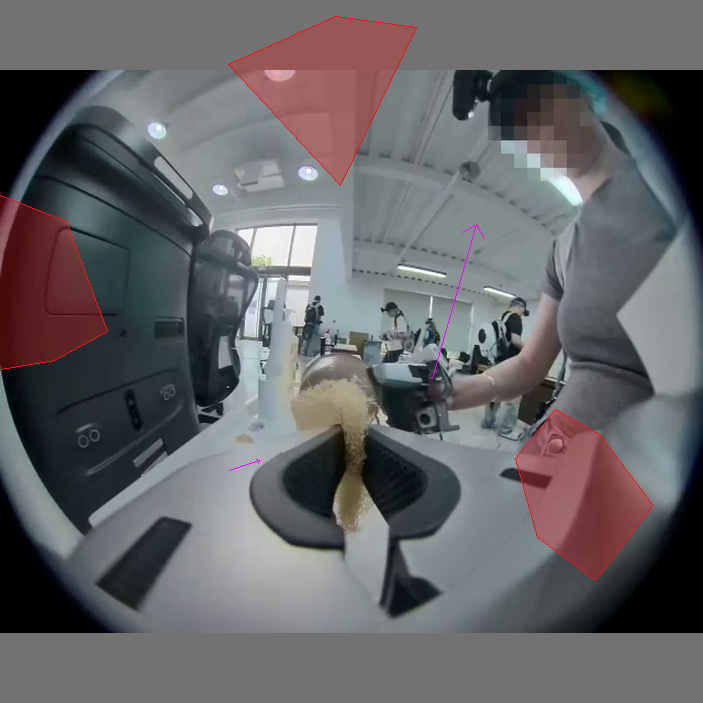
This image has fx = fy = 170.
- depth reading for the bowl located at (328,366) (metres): 0.20
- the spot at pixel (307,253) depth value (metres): 4.36
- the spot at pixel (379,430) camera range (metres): 0.09
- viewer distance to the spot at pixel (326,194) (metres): 3.36
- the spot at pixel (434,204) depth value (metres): 1.68
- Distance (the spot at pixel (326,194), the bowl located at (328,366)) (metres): 5.02
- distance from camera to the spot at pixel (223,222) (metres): 3.73
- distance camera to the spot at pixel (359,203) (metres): 1.94
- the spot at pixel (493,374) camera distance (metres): 0.27
